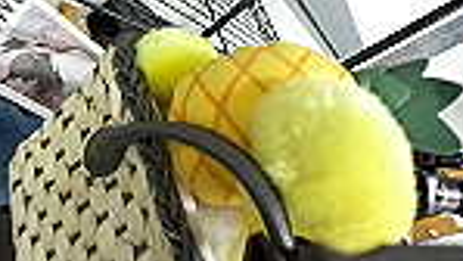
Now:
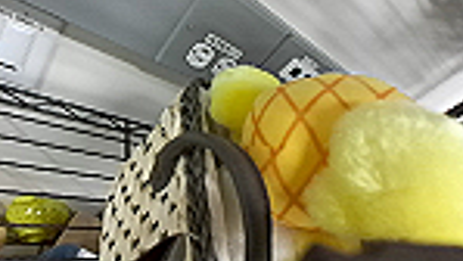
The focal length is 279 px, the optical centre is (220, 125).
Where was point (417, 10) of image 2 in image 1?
out of view
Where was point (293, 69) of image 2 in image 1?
out of view
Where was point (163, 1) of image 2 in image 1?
out of view
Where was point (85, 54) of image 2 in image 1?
out of view
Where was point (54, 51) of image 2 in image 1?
out of view
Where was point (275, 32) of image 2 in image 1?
out of view
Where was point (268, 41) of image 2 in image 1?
out of view
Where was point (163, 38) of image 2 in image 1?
out of view
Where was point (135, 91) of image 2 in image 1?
out of view
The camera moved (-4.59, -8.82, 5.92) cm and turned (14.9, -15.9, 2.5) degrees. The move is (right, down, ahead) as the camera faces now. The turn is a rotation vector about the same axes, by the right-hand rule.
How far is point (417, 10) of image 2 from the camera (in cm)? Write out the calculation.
Same point in image 1: out of view, so can't triangulate
Depth: about 43.5 cm
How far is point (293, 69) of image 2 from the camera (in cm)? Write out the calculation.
Same point in image 1: out of view, so can't triangulate
Depth: about 41.0 cm
